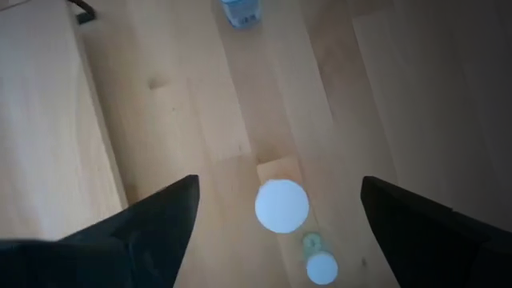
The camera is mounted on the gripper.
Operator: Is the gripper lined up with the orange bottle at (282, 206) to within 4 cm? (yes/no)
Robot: No.
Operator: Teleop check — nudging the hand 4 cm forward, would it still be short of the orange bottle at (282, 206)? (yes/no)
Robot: Yes.
